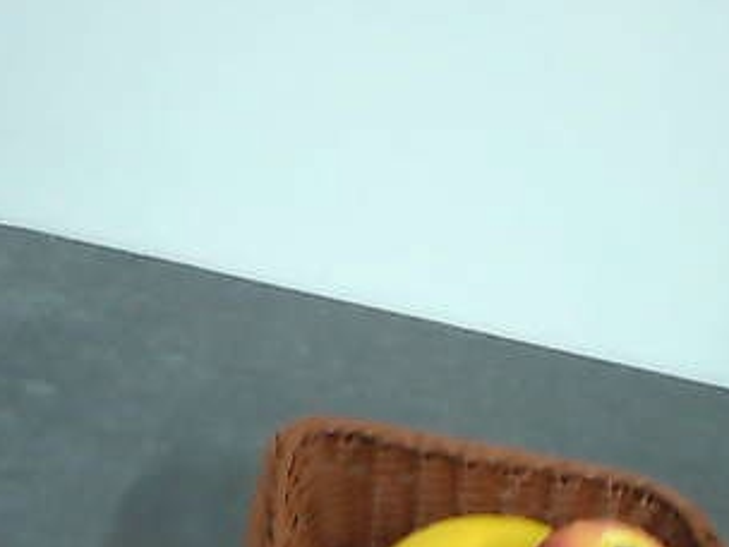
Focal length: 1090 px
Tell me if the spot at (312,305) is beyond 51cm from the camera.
Yep.
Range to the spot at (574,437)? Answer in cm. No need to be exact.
66cm.
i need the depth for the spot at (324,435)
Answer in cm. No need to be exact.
47cm.
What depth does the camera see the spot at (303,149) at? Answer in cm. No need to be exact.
75cm.
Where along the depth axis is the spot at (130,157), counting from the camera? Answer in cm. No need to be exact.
75cm.
